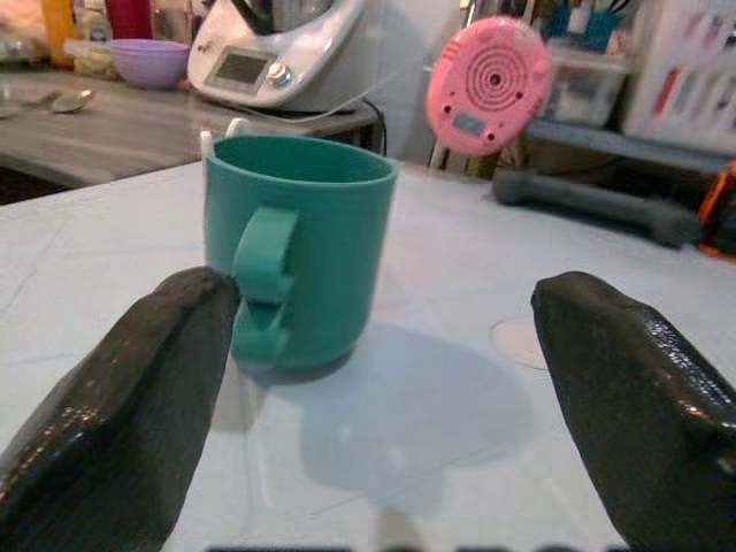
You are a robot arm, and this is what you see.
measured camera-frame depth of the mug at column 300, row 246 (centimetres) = 17.0
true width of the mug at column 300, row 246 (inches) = 2.9
